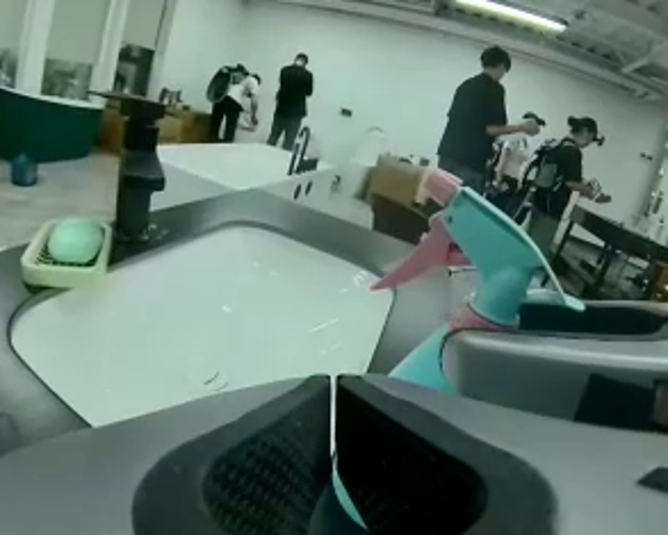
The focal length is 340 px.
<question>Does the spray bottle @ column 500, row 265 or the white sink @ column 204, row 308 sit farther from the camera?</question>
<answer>white sink</answer>
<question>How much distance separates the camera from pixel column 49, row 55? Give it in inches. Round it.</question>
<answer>97</answer>
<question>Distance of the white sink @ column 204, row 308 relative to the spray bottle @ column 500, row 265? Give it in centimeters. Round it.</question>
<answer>30</answer>
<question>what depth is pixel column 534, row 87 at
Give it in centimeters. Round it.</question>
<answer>363</answer>
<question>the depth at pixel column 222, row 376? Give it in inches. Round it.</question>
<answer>11</answer>
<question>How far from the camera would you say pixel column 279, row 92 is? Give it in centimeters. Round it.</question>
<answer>376</answer>
